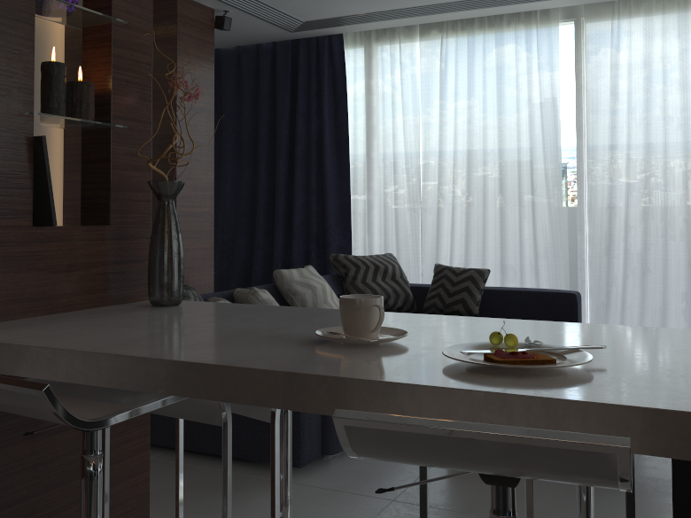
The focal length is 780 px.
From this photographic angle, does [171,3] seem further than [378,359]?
Yes

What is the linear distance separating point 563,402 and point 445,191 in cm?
528

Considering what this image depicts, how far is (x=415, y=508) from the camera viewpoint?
110 inches

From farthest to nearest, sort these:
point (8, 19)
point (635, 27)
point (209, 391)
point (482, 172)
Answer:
point (482, 172)
point (635, 27)
point (8, 19)
point (209, 391)

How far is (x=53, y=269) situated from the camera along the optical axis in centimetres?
193

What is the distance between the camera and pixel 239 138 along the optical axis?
275 inches

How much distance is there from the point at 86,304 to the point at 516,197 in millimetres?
4530

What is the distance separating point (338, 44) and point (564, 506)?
4629 millimetres

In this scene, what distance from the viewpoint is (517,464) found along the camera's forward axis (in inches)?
40.3

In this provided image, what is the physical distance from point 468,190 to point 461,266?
1.97ft

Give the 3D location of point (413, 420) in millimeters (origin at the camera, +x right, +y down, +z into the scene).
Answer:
(87, 206, 1038)

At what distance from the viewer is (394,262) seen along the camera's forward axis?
5.70m

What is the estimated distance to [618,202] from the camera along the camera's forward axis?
18.7ft

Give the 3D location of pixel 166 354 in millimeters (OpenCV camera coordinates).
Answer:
(-313, 167, 1379)

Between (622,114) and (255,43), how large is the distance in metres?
3.14

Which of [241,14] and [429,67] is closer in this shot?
[241,14]

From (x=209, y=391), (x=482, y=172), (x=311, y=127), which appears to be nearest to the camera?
(x=209, y=391)

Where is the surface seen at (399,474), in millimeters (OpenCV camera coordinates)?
(206, 833, 3151)

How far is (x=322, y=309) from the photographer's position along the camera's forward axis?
2.06 metres

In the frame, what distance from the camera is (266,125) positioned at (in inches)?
269

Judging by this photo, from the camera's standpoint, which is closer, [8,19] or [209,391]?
[209,391]

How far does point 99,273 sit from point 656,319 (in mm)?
4573

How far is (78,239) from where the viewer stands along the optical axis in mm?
2004
